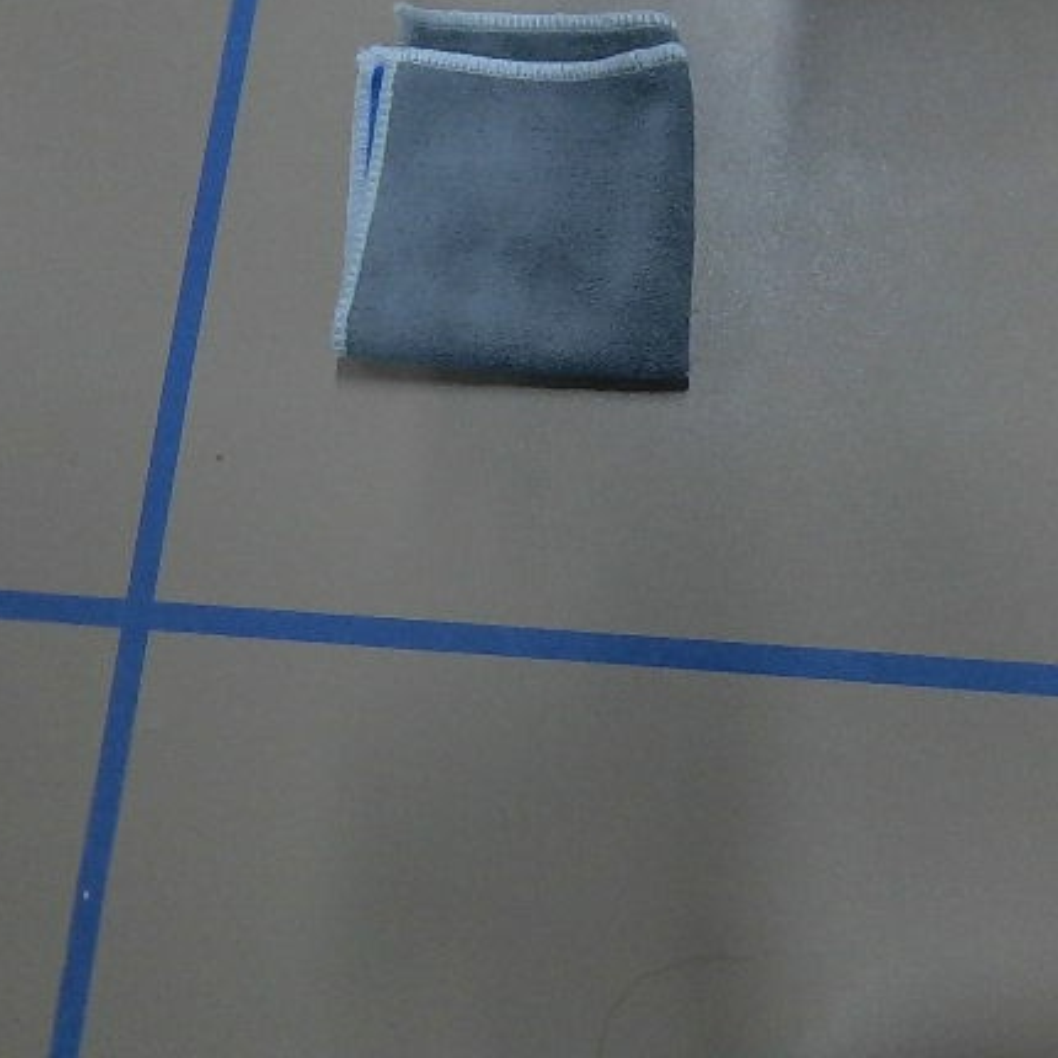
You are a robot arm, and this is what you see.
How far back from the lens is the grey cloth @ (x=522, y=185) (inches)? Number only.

15.9

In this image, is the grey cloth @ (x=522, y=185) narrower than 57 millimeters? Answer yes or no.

No.

